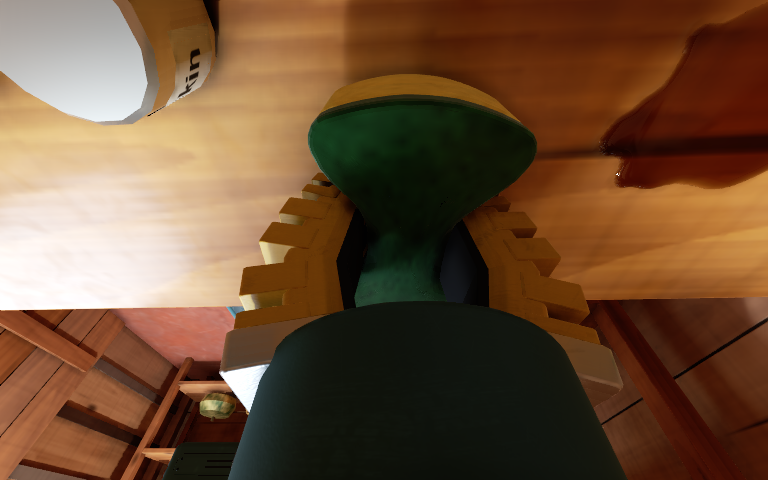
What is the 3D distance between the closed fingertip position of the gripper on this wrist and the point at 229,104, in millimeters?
90

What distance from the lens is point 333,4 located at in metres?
0.10

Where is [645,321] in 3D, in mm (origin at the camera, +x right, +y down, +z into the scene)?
(606, 189, 656)

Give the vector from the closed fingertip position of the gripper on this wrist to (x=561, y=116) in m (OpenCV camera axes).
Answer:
(0.070, -0.046, 0.005)

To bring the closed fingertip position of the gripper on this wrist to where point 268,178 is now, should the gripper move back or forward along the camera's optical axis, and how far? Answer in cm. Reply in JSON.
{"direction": "forward", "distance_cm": 2.7}

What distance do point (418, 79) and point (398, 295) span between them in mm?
79

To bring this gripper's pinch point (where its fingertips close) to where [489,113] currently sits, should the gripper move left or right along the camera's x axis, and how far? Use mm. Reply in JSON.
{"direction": "right", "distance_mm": 19}

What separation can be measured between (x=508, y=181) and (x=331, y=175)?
5.3cm

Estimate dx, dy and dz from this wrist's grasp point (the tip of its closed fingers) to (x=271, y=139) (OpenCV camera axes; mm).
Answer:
(-60, -39, 14)

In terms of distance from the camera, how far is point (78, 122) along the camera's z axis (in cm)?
12.7

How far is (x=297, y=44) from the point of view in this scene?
0.11 meters

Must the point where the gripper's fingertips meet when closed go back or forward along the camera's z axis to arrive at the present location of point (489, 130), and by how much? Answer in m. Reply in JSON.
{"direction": "back", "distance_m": 0.044}

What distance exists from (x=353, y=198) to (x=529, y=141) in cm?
5.2

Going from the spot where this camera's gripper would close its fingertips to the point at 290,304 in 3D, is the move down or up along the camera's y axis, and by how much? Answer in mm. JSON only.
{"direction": "down", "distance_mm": 22}

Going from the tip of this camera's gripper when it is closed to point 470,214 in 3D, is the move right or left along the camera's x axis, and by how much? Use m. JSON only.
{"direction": "right", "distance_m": 0.022}

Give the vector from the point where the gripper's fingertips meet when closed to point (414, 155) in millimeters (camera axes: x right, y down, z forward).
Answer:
(1, -16, -40)

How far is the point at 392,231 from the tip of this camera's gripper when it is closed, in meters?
0.03

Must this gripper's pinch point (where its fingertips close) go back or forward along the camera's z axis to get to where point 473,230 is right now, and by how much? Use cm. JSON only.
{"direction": "back", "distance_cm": 2.6}

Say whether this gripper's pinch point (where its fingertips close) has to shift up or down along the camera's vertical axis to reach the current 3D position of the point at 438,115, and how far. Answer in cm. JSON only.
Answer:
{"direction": "up", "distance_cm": 2.4}

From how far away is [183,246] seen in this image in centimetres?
17.9
